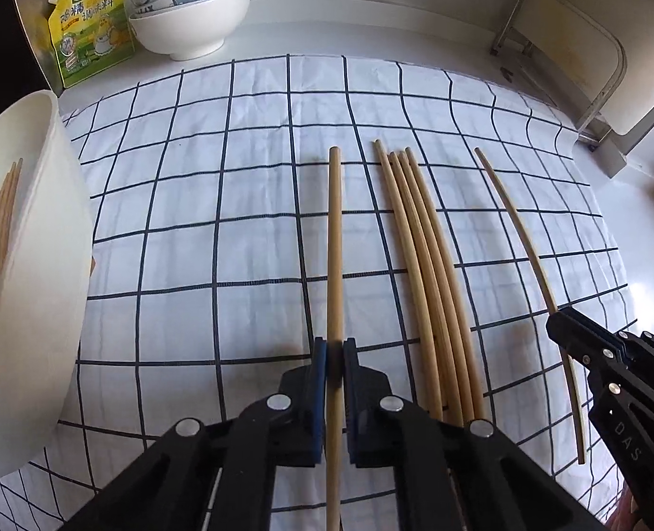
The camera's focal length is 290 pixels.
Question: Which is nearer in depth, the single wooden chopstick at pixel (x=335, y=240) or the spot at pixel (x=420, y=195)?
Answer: the single wooden chopstick at pixel (x=335, y=240)

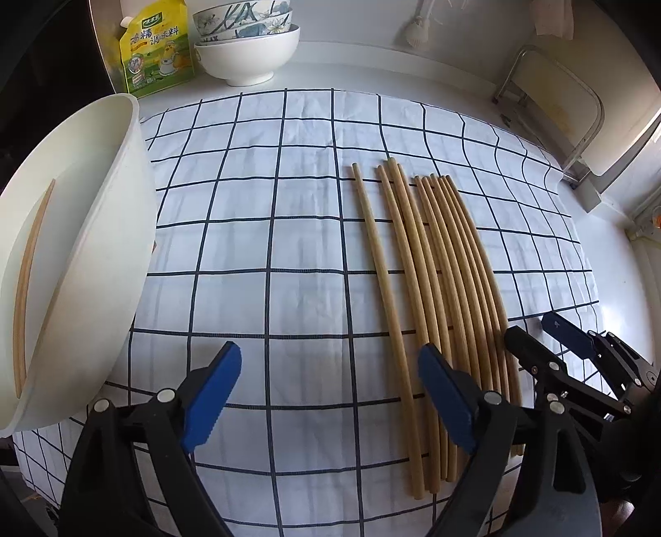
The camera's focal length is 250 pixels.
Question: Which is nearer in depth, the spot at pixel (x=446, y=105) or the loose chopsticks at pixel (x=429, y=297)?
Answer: the loose chopsticks at pixel (x=429, y=297)

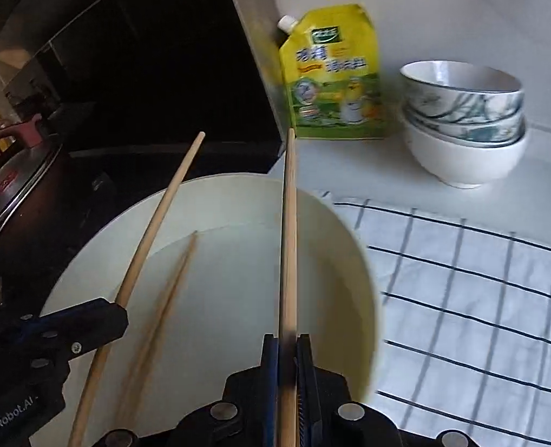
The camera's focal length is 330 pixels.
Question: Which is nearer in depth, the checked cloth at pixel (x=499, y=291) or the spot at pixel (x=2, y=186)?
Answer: the checked cloth at pixel (x=499, y=291)

